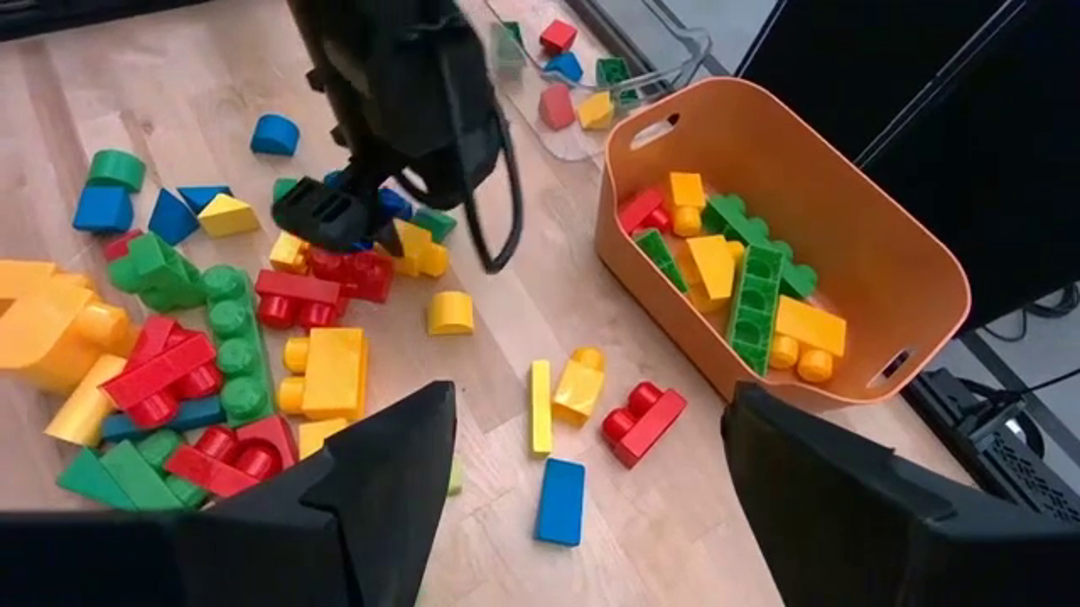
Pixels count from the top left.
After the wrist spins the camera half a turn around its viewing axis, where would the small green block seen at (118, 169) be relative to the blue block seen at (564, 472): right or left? right
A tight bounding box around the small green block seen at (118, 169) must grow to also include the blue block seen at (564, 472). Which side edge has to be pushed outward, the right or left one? right
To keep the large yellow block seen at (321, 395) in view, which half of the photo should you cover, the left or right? right
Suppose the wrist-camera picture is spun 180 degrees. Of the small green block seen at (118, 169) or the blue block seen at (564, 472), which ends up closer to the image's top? the blue block
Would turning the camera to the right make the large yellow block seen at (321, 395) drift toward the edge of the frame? yes
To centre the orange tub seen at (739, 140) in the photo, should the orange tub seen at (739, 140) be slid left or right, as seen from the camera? left
